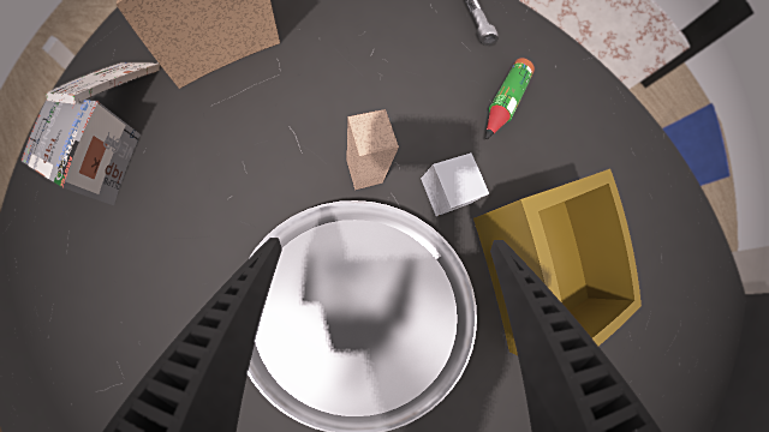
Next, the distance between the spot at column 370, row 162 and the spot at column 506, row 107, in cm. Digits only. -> 12
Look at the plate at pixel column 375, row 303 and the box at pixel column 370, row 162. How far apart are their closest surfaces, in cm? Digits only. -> 1
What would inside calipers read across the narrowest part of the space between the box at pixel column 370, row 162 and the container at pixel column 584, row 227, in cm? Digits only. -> 6
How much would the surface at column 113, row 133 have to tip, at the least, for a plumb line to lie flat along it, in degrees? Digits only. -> 0
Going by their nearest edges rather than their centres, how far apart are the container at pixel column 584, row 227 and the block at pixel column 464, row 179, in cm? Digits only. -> 1
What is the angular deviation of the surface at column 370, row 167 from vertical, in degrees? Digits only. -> 0
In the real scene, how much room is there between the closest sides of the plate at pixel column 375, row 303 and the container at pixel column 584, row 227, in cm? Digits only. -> 2
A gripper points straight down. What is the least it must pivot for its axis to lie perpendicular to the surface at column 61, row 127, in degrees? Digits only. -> 0
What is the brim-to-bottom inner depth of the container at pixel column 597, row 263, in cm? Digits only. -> 5
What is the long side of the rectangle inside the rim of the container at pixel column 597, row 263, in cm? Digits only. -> 8
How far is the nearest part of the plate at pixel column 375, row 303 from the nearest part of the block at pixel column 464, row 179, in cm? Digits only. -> 1
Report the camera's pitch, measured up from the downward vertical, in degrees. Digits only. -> 13
